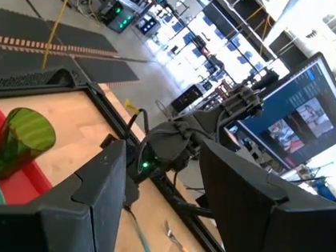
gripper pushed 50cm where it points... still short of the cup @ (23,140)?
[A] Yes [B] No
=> [B]
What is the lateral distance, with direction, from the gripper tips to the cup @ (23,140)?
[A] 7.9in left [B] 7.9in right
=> [A]
